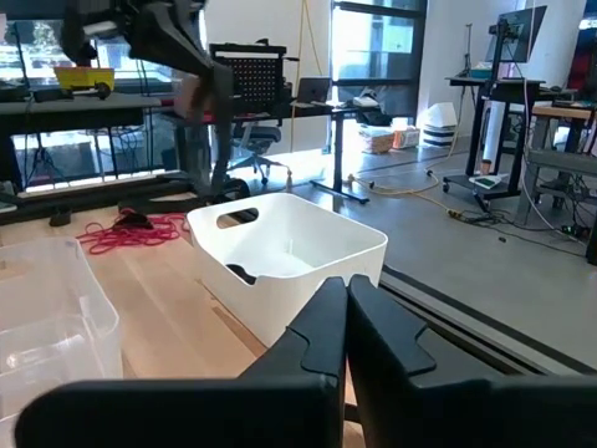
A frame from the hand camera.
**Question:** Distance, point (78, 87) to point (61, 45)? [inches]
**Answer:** 39 in.

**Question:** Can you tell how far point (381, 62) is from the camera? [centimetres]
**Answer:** 506 cm.

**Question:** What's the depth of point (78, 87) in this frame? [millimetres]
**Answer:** 1197 mm.

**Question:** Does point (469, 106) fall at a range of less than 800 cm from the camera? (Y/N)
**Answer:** Y.

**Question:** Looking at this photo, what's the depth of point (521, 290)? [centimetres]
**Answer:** 212 cm.

